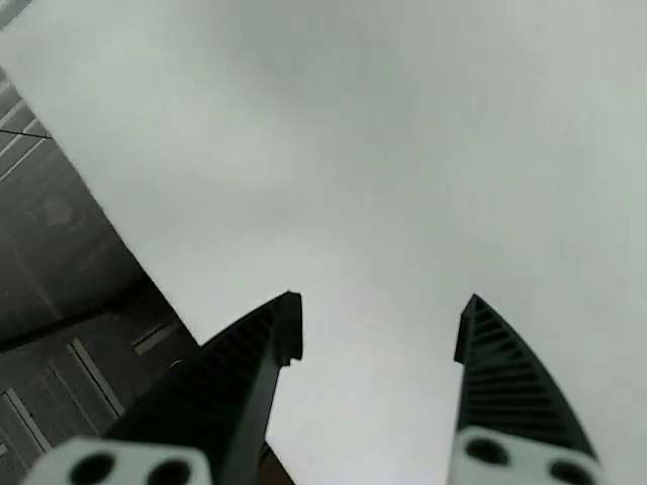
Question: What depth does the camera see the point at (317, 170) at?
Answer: About 8.0 inches

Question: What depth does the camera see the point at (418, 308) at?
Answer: About 7.9 inches

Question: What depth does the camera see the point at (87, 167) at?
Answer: About 8.8 inches

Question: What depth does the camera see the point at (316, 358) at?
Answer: About 8.3 inches

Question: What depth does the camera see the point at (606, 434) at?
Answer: About 7.5 inches

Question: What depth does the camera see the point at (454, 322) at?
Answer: About 7.8 inches

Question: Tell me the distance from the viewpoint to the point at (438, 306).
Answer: About 7.8 inches

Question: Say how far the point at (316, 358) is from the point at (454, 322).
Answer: About 2.5 inches

